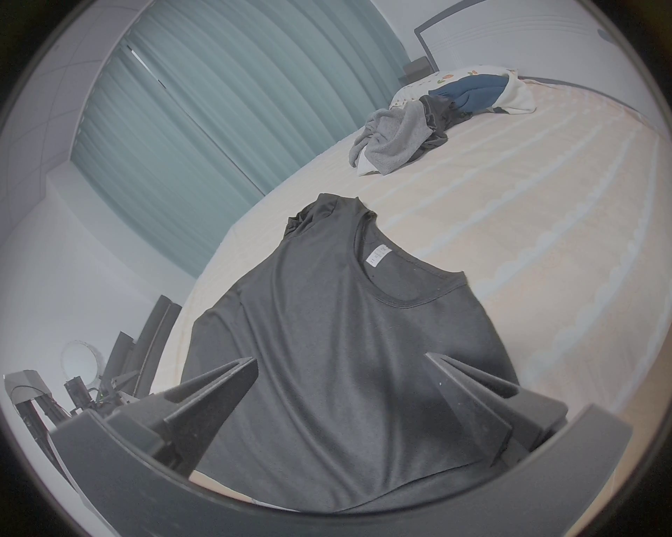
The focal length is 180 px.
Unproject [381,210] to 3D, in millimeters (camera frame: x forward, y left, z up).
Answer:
(282, -75, 94)

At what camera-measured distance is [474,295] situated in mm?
133

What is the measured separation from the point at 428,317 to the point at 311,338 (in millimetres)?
131

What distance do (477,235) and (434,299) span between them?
3.47 inches

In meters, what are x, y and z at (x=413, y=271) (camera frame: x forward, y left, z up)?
(0.182, -0.082, -0.003)

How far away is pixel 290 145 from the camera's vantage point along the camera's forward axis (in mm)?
1279

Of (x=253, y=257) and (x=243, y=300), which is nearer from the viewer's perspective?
(x=243, y=300)

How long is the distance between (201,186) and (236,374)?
2.010 meters

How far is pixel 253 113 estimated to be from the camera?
3.516 feet

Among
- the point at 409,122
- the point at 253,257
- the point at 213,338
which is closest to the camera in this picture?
the point at 409,122

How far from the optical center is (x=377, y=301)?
0.183 meters

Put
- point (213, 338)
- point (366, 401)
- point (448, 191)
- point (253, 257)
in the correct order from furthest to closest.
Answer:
point (253, 257) → point (213, 338) → point (448, 191) → point (366, 401)

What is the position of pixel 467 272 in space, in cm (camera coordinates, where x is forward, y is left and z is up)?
(14.9, -12.5, -0.4)

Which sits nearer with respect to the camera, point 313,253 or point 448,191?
point 448,191

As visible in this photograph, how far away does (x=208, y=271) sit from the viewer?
2.971 feet

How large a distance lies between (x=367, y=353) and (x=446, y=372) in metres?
0.096

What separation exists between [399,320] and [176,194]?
2246mm

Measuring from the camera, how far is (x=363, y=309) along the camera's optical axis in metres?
0.188

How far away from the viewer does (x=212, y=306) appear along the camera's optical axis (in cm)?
48.7

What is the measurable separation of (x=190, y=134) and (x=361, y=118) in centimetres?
146.8

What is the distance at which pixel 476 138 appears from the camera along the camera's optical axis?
251 millimetres

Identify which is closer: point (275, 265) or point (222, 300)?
point (275, 265)

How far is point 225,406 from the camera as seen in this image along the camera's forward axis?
5.8cm
